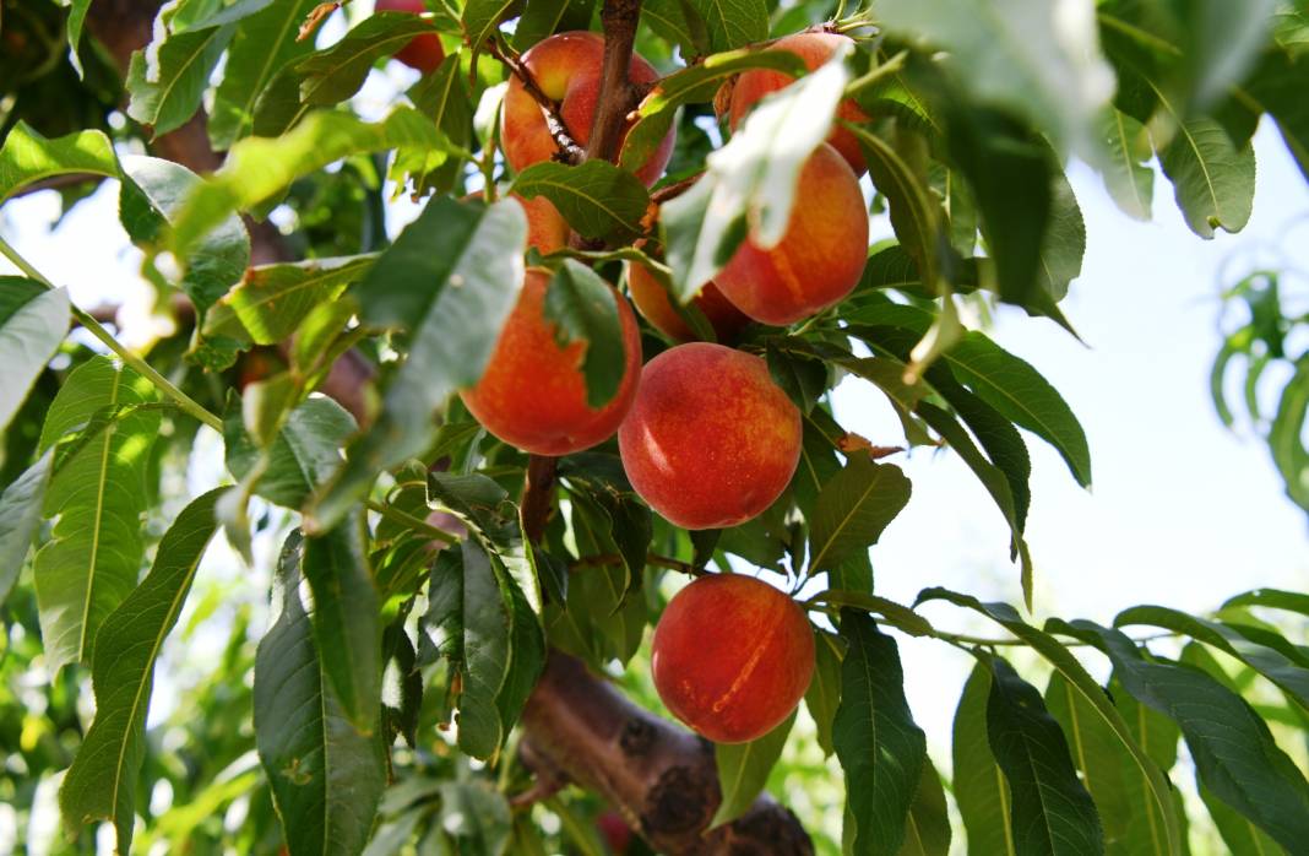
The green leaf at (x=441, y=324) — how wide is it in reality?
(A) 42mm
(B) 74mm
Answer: (A)
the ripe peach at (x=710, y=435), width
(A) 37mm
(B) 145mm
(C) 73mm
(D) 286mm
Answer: (C)
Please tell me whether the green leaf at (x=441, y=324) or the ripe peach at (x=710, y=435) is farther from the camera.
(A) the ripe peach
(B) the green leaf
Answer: (A)
